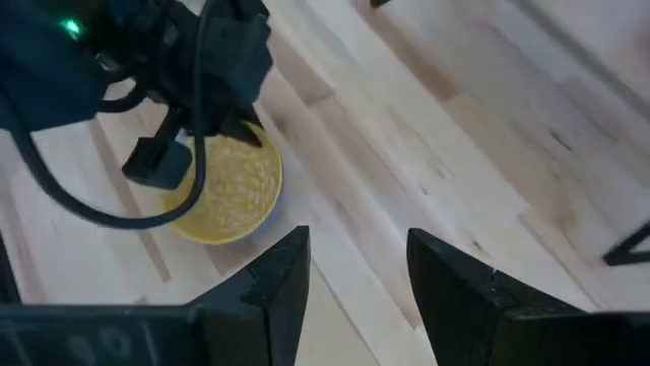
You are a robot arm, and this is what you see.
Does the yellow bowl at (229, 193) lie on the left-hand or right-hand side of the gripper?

left

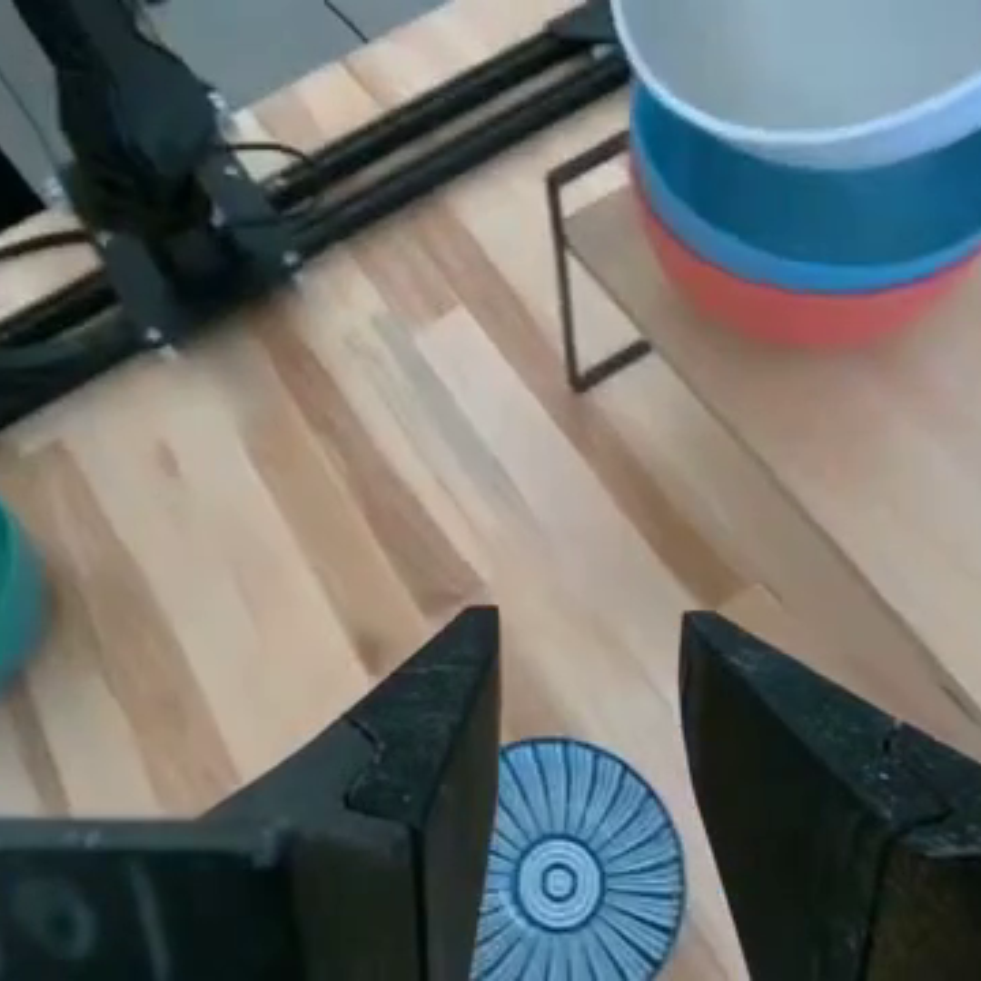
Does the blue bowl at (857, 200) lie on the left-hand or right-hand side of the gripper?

right

